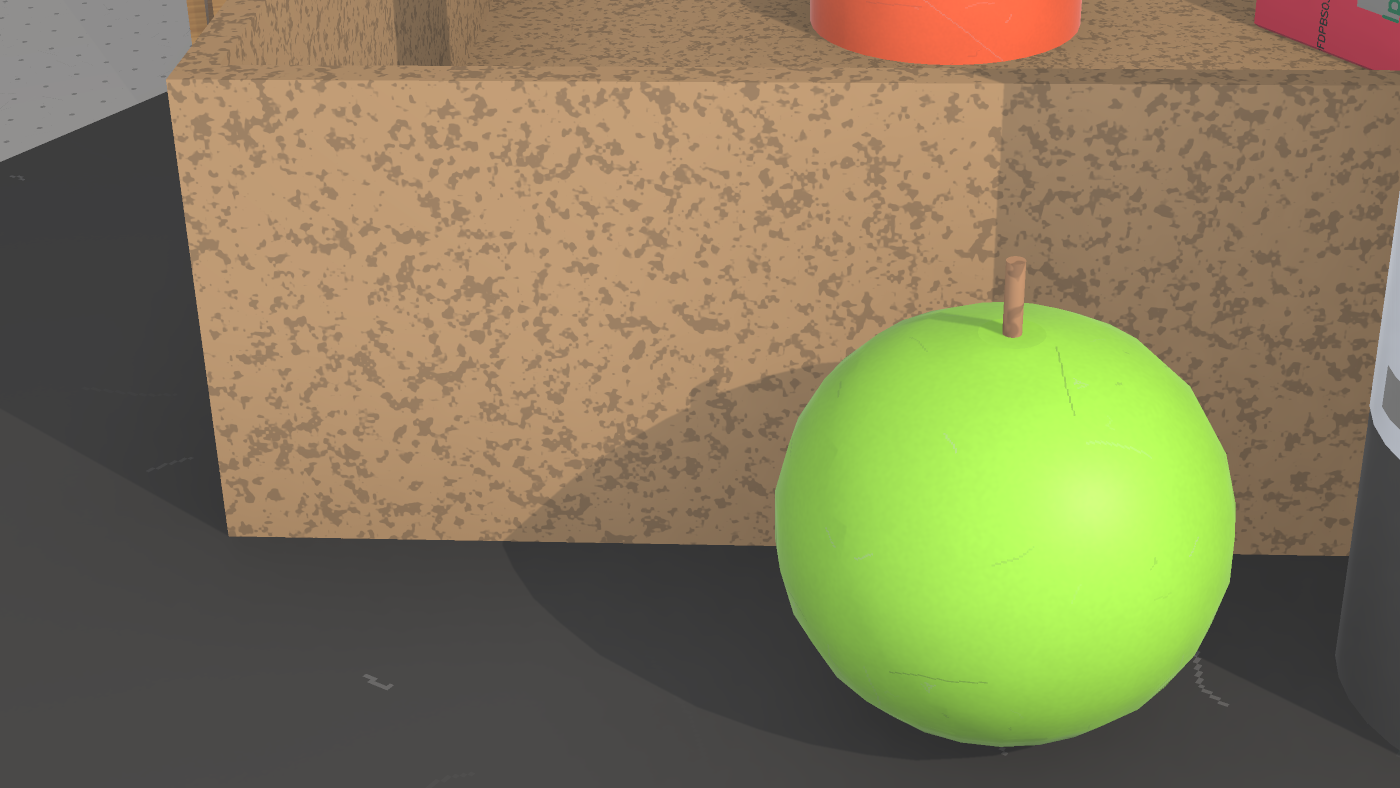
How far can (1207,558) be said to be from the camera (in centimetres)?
27.8

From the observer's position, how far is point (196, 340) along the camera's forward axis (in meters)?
0.410

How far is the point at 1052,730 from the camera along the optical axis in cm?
28.2

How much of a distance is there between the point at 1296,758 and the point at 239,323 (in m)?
0.162

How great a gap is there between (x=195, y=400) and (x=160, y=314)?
3.7 cm

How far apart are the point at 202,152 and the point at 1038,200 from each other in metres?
0.118

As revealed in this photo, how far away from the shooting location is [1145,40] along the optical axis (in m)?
0.534

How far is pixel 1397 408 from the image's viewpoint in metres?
0.284

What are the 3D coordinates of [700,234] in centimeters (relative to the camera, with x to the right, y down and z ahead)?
(0.0, -2.3, 32.0)

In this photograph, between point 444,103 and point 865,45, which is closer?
point 444,103

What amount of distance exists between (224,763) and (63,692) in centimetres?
3.1

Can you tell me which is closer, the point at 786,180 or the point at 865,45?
the point at 786,180

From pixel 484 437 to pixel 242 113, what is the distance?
60mm

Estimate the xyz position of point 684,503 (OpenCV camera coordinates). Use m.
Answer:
(-0.002, 0.017, 0.342)

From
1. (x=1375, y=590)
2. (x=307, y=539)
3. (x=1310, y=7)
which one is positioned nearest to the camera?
(x=1375, y=590)

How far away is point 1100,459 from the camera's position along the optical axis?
10.64 inches

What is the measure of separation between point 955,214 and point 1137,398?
5.0cm

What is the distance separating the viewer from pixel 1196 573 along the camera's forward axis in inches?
10.90

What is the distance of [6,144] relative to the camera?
2.474m

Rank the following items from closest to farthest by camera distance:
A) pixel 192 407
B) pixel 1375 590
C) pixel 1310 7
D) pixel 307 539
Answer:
1. pixel 1375 590
2. pixel 307 539
3. pixel 192 407
4. pixel 1310 7

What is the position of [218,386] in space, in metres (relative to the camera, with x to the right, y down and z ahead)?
(-0.072, -0.001, 0.337)

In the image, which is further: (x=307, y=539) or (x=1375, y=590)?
(x=307, y=539)

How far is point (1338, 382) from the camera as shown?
0.325 meters
